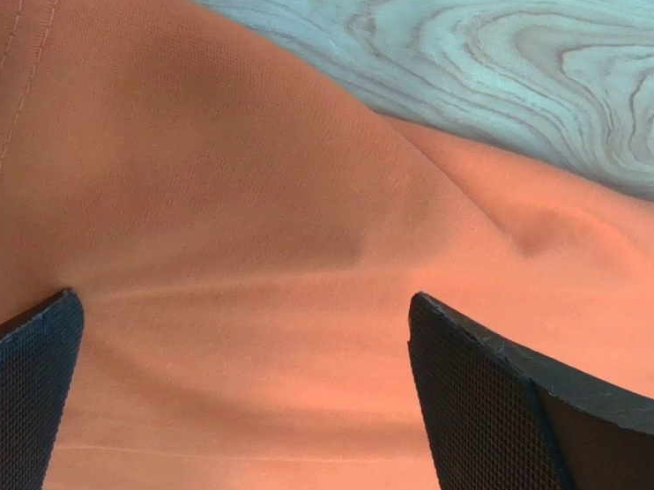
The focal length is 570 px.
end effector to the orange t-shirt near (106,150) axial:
2 cm.
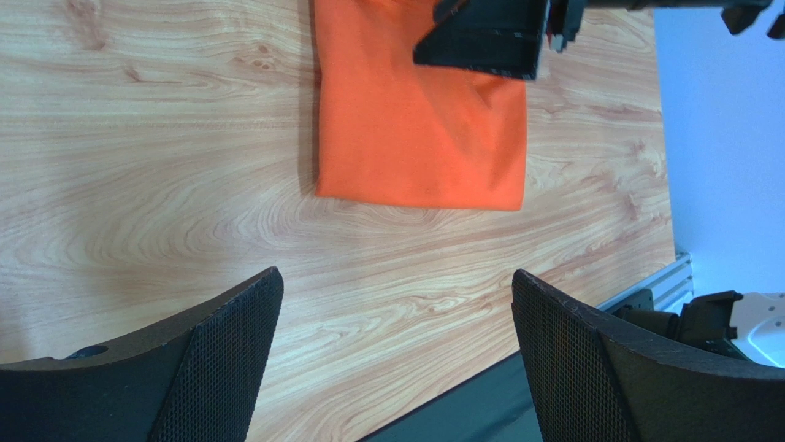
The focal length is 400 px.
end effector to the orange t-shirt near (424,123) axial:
18 cm.
